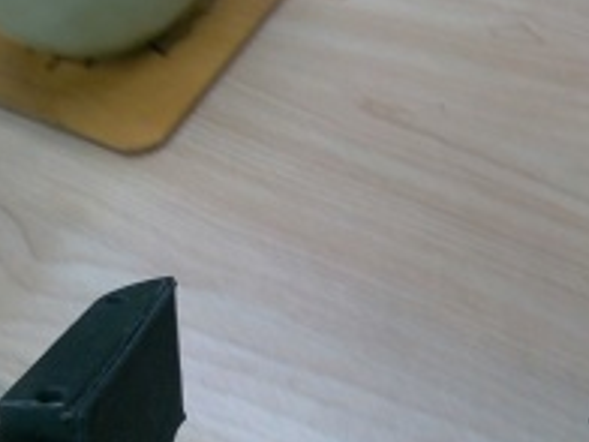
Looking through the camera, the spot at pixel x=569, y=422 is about 0.17 metres away.
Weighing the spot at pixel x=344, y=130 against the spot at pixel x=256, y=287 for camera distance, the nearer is the spot at pixel x=256, y=287.
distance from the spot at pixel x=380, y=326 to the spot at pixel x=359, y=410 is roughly 0.03 metres
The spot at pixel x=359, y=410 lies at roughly 0.18 metres from the camera.
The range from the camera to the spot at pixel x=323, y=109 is 0.25 metres.
